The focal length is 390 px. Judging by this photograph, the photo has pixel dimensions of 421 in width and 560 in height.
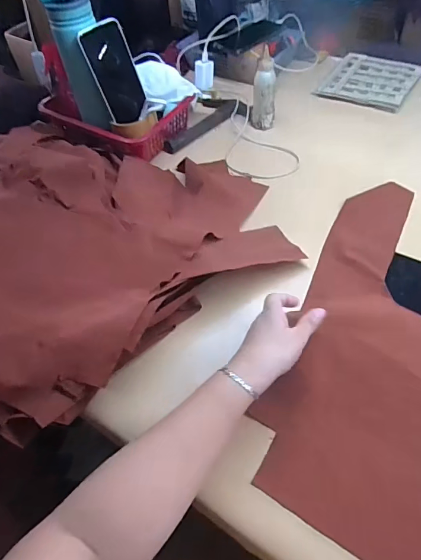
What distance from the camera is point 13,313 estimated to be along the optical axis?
0.458m

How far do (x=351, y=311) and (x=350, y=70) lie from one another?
1.922ft

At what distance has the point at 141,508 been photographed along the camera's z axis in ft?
1.035

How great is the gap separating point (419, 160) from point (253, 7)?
0.697 m

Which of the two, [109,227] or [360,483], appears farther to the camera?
[109,227]

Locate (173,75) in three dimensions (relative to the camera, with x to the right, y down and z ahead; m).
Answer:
(-0.068, -0.376, 0.715)

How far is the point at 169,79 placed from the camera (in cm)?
71.4

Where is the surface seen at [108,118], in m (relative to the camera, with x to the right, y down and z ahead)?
(-0.176, -0.280, 0.674)

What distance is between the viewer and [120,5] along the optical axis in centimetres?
196.4

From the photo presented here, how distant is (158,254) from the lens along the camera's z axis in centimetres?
54.4

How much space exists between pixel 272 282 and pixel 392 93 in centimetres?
50.8

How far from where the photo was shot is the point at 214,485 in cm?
38.3

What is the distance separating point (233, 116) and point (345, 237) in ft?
1.203

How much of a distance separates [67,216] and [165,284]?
0.197 metres

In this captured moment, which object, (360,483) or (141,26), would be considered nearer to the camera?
(360,483)

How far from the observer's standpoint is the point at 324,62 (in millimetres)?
845

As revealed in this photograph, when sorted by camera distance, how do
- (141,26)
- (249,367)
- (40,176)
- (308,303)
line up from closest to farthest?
(249,367)
(308,303)
(40,176)
(141,26)

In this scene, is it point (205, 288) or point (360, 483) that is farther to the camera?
point (205, 288)

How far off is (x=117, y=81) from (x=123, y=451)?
581mm

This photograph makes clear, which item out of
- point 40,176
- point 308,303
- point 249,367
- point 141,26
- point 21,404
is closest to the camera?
point 249,367

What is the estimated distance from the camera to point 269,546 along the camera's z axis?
1.207 ft

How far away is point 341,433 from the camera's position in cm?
42.2

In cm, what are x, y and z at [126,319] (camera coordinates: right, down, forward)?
(-9.8, 4.7, 45.5)
